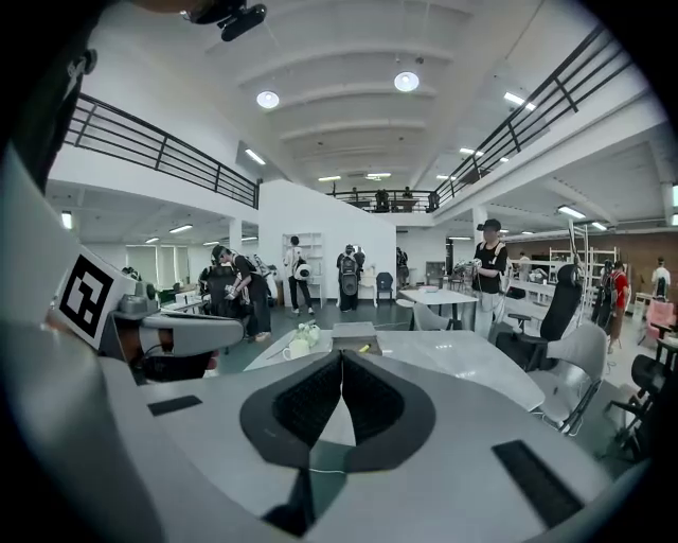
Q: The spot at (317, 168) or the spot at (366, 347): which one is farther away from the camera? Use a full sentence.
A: Of the spot at (317, 168) and the spot at (366, 347), the one with the larger depth is the spot at (317, 168).
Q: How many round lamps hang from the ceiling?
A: Two
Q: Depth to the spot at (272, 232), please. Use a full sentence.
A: From the lens, the spot at (272, 232) is about 4.35 metres away.
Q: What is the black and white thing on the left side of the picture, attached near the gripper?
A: A square printed marker
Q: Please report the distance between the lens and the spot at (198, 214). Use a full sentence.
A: The distance between the lens and the spot at (198, 214) is 3.02 metres.
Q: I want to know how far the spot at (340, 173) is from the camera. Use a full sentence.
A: The spot at (340, 173) sits 7.86 metres from the camera.
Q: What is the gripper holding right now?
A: The gripper isn't holding anything.
